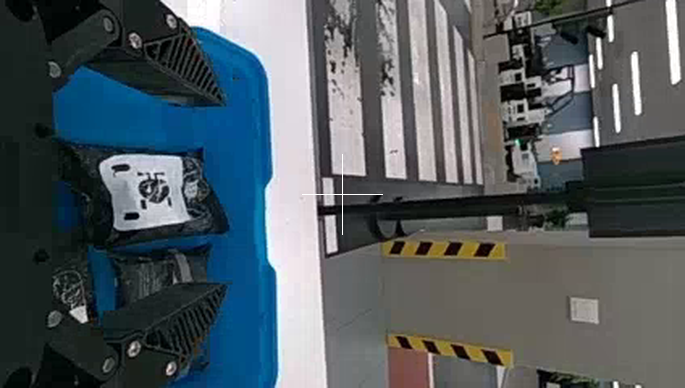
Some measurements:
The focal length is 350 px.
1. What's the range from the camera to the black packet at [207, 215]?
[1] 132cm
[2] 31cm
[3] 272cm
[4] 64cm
2
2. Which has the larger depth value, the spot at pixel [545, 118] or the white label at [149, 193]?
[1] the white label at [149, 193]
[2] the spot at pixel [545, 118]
2
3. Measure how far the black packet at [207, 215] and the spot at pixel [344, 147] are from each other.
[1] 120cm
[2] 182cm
2
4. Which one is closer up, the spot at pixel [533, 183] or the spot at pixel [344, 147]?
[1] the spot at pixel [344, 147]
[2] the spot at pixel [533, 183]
1
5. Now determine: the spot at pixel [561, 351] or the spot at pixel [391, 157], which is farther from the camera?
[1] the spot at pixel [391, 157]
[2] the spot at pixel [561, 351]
1
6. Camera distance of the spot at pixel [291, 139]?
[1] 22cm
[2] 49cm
2
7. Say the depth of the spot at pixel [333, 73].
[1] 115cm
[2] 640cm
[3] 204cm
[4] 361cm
3
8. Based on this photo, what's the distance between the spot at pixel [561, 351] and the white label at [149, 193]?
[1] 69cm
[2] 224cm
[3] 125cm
2
